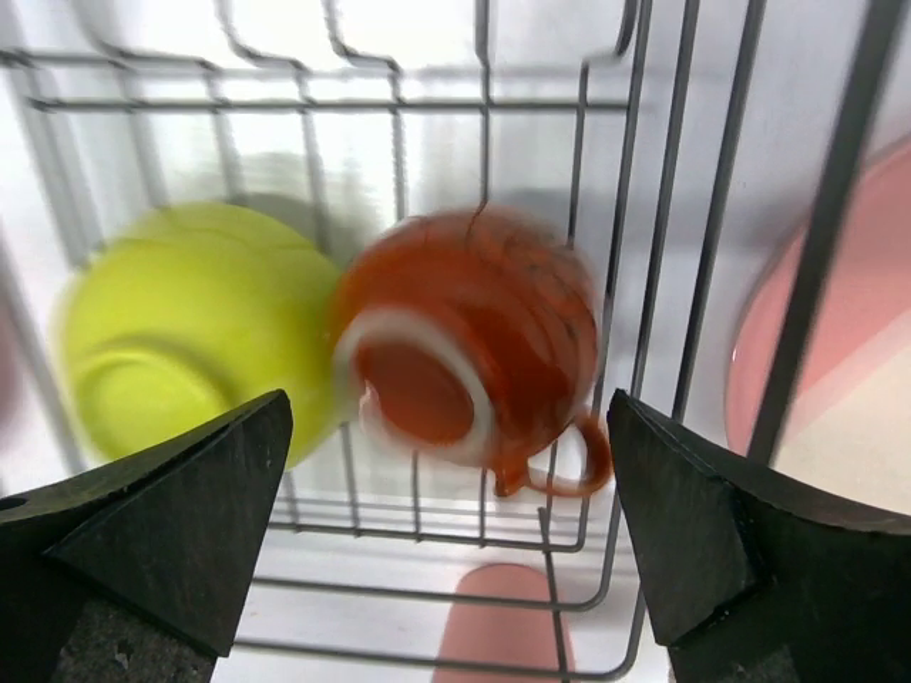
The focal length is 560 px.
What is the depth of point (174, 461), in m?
0.10
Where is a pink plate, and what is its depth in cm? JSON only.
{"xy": [869, 295], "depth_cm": 21.3}
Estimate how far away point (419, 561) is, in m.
0.30
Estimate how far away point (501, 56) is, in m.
0.19
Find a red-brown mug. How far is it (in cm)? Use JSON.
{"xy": [466, 326], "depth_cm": 14.0}
